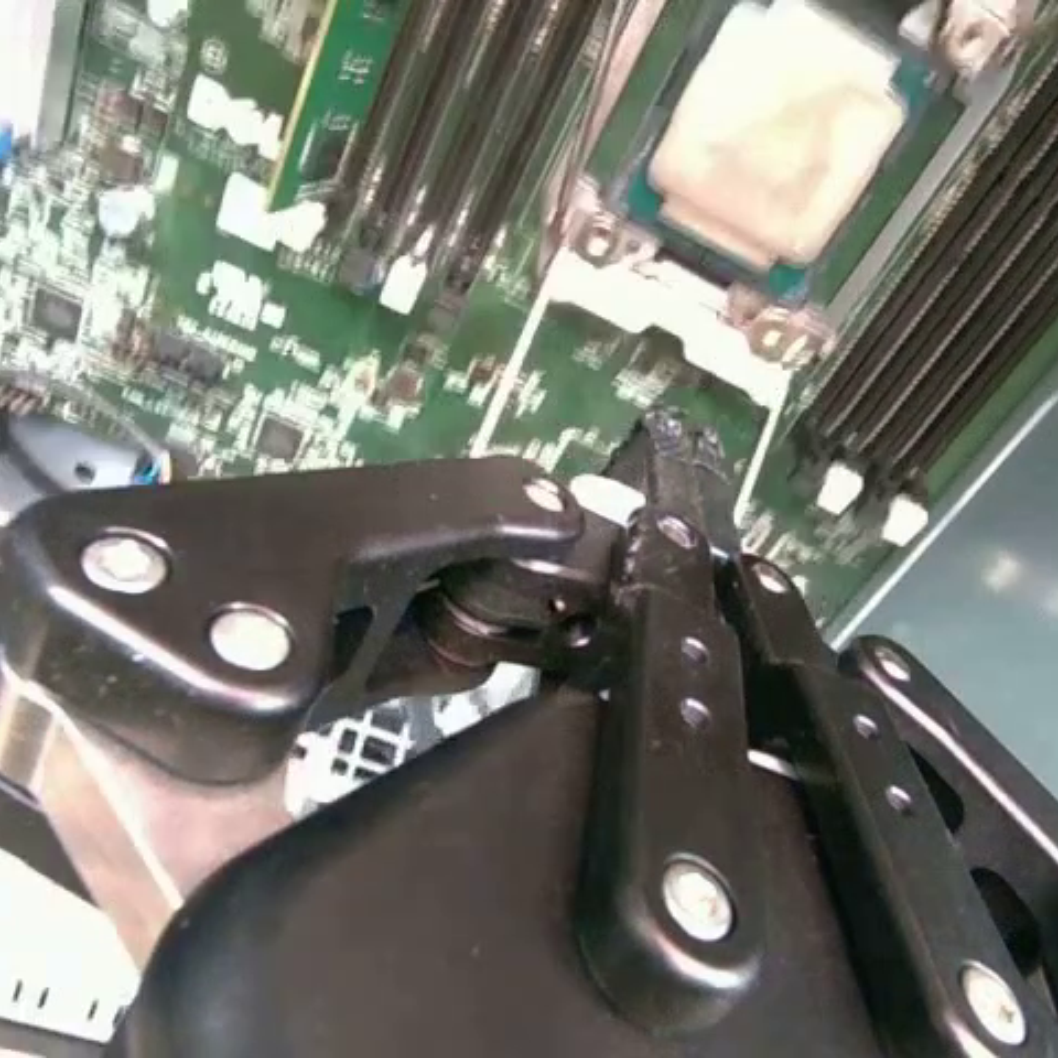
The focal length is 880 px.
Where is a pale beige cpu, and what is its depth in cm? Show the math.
Location: (776, 133)
Edge pixels: (688, 79), (864, 184)
Apparent span = sqrt((864 - 688)**2 + (184 - 79)**2) = 205 px
True span ~ 4.3 cm
Distance = focal length * true span / apparent span = 880 * 4.3 / 205 = 18.5 cm
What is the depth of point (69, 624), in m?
0.06
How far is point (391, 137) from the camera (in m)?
0.18
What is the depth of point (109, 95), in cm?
18.3
